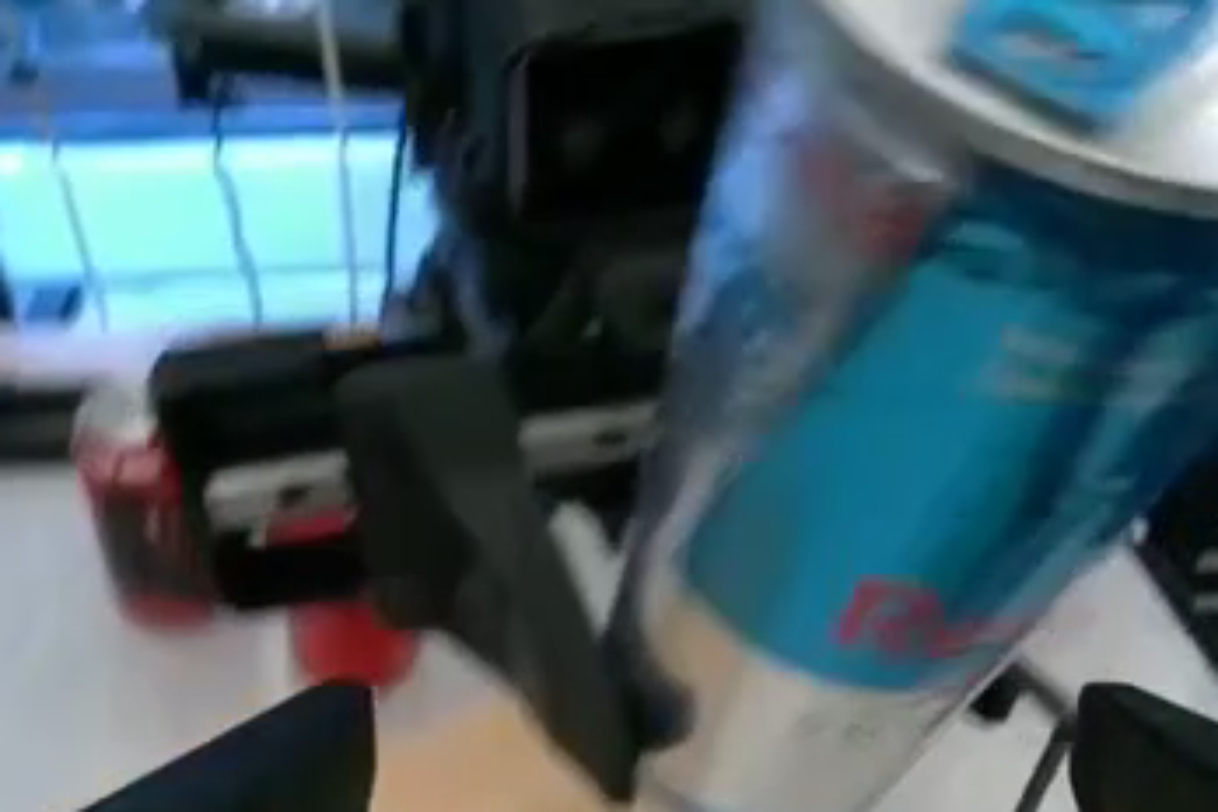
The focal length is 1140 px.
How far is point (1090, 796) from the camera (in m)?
0.102
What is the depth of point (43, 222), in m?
2.456
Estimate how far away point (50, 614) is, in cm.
59.7
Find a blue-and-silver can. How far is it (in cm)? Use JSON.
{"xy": [1107, 117], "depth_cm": 7.6}
